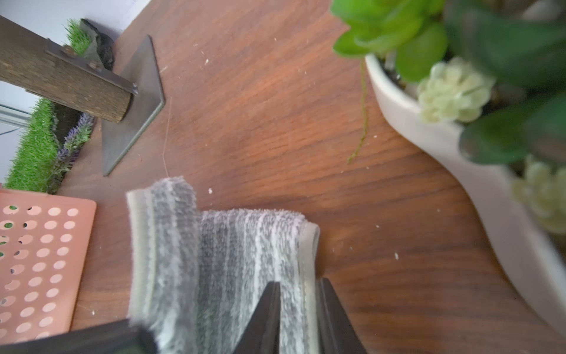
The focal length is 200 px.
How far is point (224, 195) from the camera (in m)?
0.166
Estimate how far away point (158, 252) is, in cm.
8.6
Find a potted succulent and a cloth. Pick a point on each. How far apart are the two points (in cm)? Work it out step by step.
Potted succulent: at (466, 62), depth ≈ 5.2 cm
Cloth: at (215, 266), depth ≈ 12.9 cm
Offset across the image ≈ 12.6 cm
Depth offset = 12.9 - 5.2 = 7.7 cm
Straight-line distance = sqrt(offset across the image^2 + depth offset^2) = sqrt(12.6^2 + 7.7^2) = 14.8 cm
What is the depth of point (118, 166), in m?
0.275
